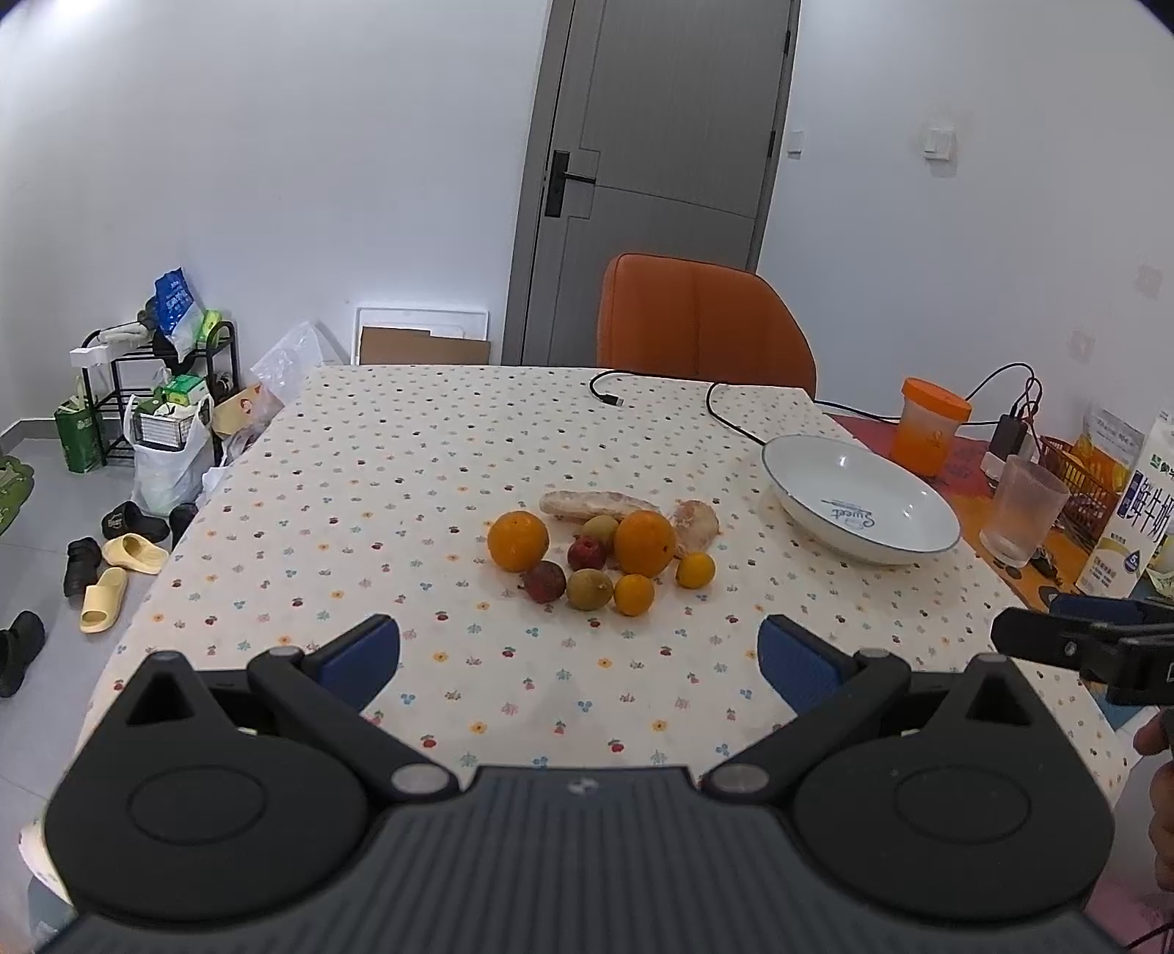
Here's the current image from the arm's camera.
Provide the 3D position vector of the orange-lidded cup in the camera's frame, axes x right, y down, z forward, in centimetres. [44.2, -9.8, 57.8]
